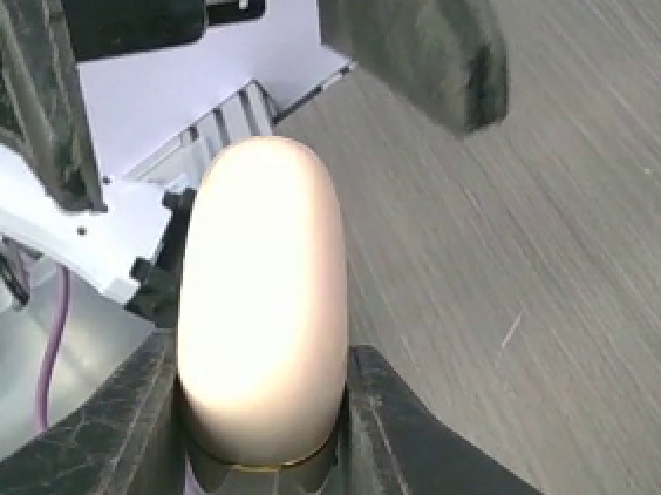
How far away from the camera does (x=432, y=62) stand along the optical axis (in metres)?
0.14

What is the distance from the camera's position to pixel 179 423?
0.387ft

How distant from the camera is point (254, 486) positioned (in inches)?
4.79

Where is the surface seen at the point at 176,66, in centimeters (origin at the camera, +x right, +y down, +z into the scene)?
(-13.8, -16.2, 81.6)

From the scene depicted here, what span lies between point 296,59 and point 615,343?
0.44 metres

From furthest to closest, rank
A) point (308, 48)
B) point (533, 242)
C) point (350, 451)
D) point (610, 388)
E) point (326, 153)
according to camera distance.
point (308, 48) → point (326, 153) → point (533, 242) → point (610, 388) → point (350, 451)

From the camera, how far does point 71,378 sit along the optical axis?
76.3cm

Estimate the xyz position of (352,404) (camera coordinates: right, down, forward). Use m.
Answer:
(0.003, 0.019, 0.110)

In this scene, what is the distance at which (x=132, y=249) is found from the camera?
20.09 inches

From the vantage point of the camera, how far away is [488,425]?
52.1 cm

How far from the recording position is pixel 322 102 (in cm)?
77.2

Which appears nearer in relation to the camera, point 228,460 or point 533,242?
point 228,460

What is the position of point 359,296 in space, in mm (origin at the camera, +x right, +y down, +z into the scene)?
(19, 33, 628)

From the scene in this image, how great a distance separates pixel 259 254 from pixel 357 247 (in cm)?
53.9

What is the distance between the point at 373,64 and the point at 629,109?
46.1 centimetres

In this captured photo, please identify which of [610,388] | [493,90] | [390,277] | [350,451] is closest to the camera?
[350,451]

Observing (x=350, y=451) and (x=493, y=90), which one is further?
(x=493, y=90)

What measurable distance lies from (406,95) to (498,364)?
40.2 centimetres

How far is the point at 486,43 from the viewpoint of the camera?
13.4cm

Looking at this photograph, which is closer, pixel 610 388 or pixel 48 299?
pixel 610 388

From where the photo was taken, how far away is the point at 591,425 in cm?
48.6

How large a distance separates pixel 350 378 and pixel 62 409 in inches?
26.72

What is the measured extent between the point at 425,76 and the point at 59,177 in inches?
2.34
